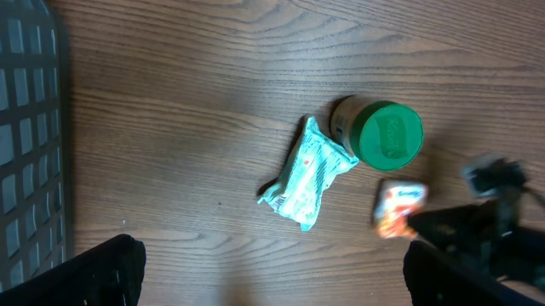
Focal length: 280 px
Q1. Which side border of the image, right or left, has more space between it and the grey basket at <37, 241>?
A1. right

Q2. To hold on to the grey basket at <37, 241> for as long as possible while panning, which way should the camera go, right or left?
A2. left

